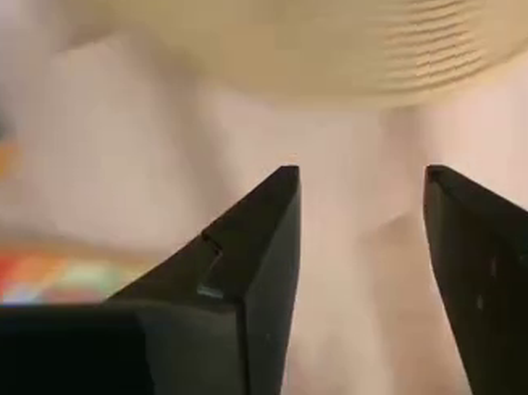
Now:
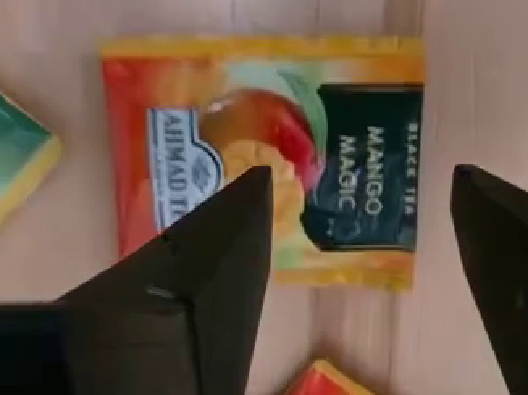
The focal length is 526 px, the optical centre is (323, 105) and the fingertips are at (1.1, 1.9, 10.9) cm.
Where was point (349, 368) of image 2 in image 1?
[26, 238]
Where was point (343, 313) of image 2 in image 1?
out of view
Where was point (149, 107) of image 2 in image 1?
out of view
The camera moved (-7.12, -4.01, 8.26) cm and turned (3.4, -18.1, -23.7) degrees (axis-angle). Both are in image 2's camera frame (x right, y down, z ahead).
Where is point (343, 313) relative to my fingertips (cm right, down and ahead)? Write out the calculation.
In image 1: out of view, so can't triangulate
Depth ≈ 14.0 cm
Right of the camera = (x − centre x) × depth ÷ focal length = (343 − 323) × 14.0 ÷ 526 = 0.5 cm
Down from the camera = (y − centre y) × depth ÷ focal length = (313 − 105) × 14.0 ÷ 526 = 5.5 cm
Offset = (right, down, depth) − fingertips = (0.5, 5.5, 14.0) − (1.1, 1.9, 10.9) = (-0.6, 3.6, 3.1) cm
Would closing now pinch that exact spot? no
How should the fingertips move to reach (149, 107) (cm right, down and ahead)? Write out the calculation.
In image 1: out of view, so can't triangulate
Depth ≈ 12.2 cm
Right of the camera = (x − centre x) × depth ÷ focal length = (149 − 323) × 12.2 ÷ 526 = -4.0 cm
Down from the camera = (y − centre y) × depth ÷ focal length = (107 − 105) × 12.2 ÷ 526 = 0.0 cm
Offset = (right, down, depth) − fingertips = (-4.0, 0.0, 12.2) − (1.1, 1.9, 10.9) = (-5.1, -1.9, 1.3) cm
Would closing now pinch that exact spot? no
